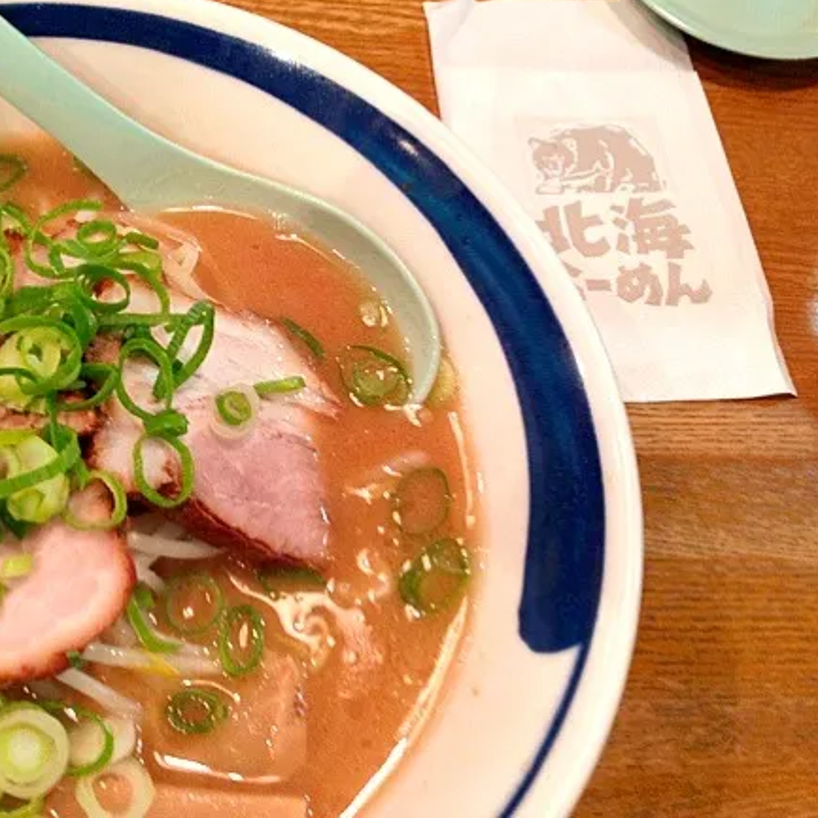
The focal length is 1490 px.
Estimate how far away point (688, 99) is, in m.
0.39
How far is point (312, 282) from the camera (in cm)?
32.8
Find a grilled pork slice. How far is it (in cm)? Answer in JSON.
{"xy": [25, 611], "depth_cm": 27.9}
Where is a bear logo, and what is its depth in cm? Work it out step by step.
Pixel: (594, 161)
Endpoints: (533, 157), (656, 167)
Size in pixels = √((656 - 533)² + (167 - 157)²) = 123 px
Physical size ≈ 3.1 cm
Depth = focal length × physical size / size in pixels = 1490 × 3.1 / 123 = 37.6 cm
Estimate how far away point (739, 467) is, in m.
0.33
